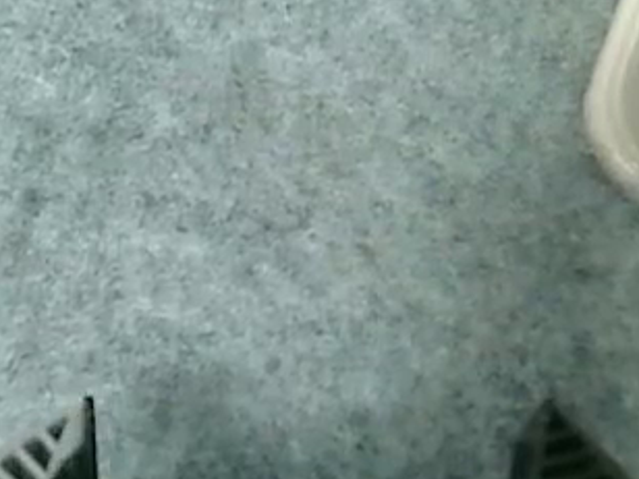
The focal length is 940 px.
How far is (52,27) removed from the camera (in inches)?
5.64

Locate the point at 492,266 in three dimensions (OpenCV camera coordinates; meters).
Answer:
(0.025, 0.004, 0.144)

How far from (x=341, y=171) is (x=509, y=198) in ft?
0.083

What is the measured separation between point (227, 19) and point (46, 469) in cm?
7.6

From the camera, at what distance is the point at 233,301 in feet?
0.447

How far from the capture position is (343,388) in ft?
0.446

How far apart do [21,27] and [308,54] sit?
0.146 ft

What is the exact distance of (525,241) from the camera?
5.76 inches

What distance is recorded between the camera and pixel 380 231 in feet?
0.469

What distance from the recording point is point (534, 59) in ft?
0.506

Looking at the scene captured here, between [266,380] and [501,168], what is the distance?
0.048 meters

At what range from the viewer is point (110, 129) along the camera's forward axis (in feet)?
0.460

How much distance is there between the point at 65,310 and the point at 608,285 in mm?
79

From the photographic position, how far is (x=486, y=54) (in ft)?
0.502

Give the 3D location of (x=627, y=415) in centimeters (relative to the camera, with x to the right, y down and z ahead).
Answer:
(4.3, 2.5, 14.2)

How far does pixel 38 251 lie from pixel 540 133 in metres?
0.078

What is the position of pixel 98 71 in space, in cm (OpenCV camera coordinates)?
(-3.4, -2.6, 14.2)

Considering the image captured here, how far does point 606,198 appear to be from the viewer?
15.0cm
